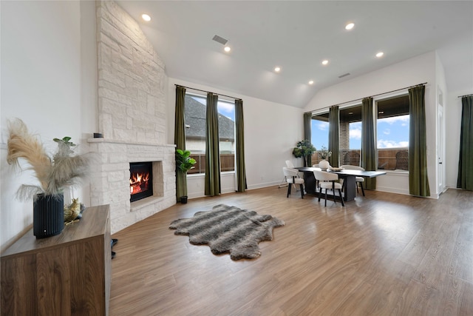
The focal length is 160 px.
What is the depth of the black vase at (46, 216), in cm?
103.3
